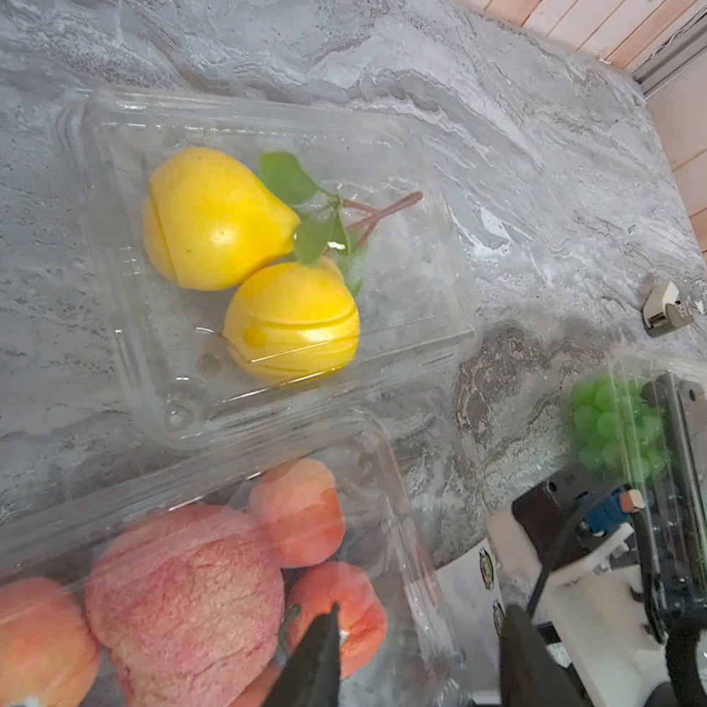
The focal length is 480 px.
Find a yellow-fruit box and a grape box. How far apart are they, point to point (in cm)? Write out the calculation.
Yellow-fruit box: pixel (264, 265), depth ≈ 21.7 cm
Grape box: pixel (703, 482), depth ≈ 33.1 cm
Difference in the image plane ≈ 29.1 cm
Depth difference = 33.1 - 21.7 = 11.4 cm
Total distance = √(difference in the image plane² + depth difference²) = √(29.1² + 11.4²) = 31.3 cm
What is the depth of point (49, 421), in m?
0.193
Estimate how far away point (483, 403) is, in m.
0.332
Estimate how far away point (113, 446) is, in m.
0.203
